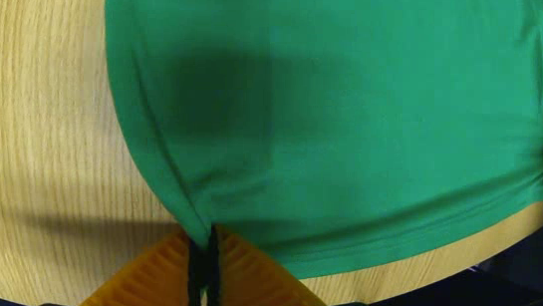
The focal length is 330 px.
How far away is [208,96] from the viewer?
0.13 meters

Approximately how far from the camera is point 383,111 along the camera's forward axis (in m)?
0.15

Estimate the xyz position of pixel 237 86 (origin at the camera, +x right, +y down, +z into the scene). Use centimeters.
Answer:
(-1.4, -3.2, 13.3)

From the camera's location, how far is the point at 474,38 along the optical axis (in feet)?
0.55

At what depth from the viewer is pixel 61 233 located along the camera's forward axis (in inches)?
5.05

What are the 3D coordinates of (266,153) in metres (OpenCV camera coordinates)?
(-0.002, 0.000, 0.142)

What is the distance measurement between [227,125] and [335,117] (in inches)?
2.00

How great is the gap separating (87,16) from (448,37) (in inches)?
7.76

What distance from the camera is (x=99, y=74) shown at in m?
0.12

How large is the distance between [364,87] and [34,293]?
0.22 m

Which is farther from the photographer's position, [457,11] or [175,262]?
[457,11]

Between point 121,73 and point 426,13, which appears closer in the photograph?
point 121,73

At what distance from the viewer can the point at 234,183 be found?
14.1 cm

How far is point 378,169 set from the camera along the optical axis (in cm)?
16.1

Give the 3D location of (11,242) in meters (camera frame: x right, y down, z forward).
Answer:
(-0.131, 0.062, 0.121)

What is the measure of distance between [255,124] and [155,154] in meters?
0.05

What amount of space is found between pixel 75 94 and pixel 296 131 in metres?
0.10

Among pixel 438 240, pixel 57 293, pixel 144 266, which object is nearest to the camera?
pixel 144 266

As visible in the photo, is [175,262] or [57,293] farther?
[57,293]

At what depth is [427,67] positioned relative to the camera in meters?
0.16

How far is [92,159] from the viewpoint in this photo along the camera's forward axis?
0.411 feet

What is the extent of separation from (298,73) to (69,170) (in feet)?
0.38

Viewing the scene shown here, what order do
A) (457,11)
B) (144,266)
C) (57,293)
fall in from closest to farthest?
(144,266) < (57,293) < (457,11)
